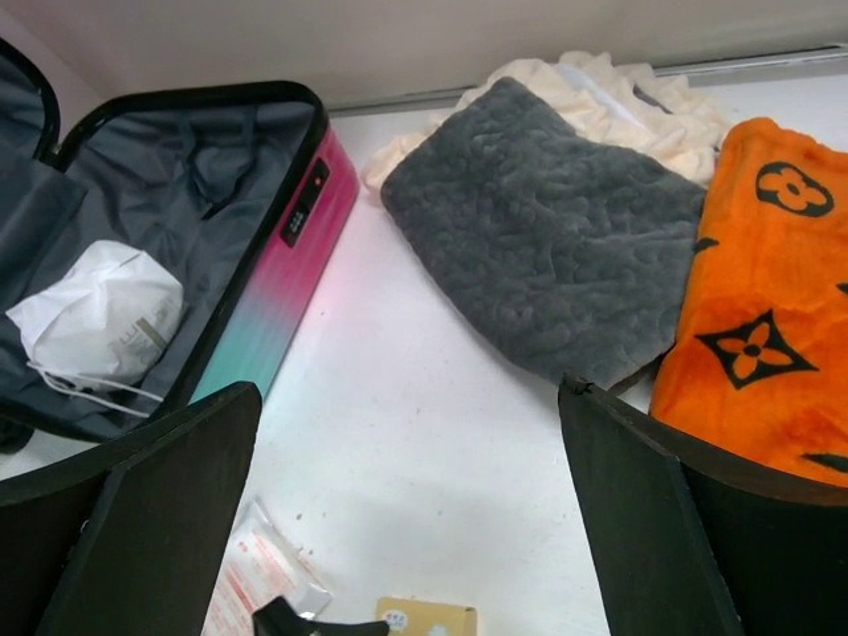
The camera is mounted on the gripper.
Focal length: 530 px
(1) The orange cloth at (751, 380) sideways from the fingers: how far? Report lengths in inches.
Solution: That's 8.7 in to the right.
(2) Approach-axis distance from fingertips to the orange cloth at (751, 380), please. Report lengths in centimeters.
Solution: The orange cloth at (751, 380) is 10.9 cm ahead.
